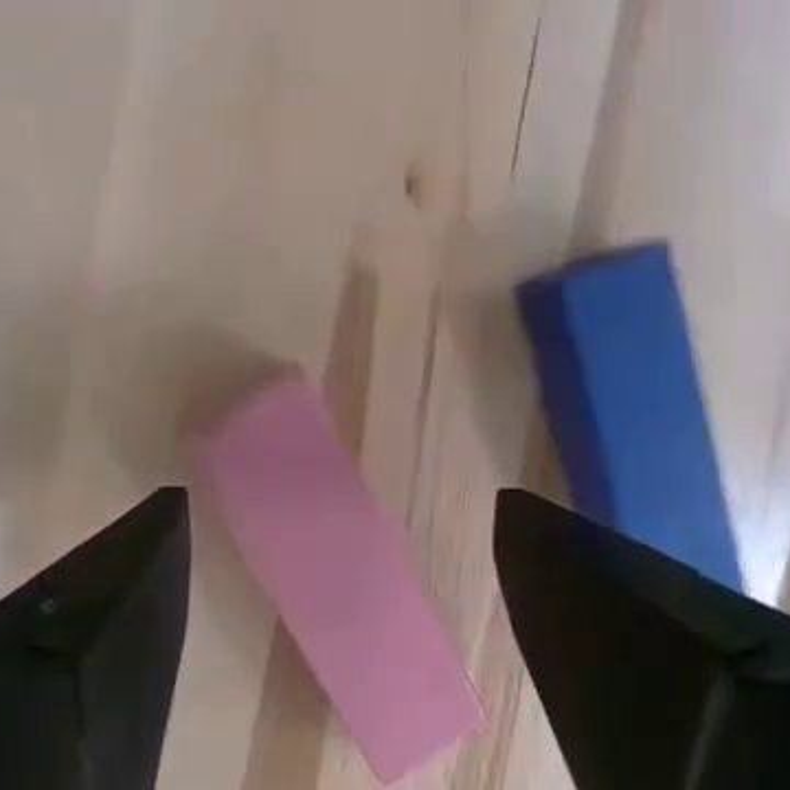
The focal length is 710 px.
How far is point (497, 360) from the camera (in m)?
0.138
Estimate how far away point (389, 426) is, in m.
0.134
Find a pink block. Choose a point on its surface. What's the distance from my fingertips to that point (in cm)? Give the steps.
Where the fingertips would meet: at (364, 517), depth ~ 10.9 cm
Pink block: at (288, 494), depth ~ 11.6 cm
Forward = object depth - fingertip depth = 11.6 - 10.9 = 0.7 cm
Right of the fingertips ~ -1.2 cm
Down from the fingertips ~ -0.2 cm
Total distance = sqrt(forward**2 + right**2 + down**2) = sqrt(0.7**2 + (-1.2)**2 + (-0.2)**2) = 1.4 cm
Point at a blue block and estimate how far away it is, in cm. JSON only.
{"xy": [600, 308], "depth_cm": 12.5}
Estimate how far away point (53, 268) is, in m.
0.118
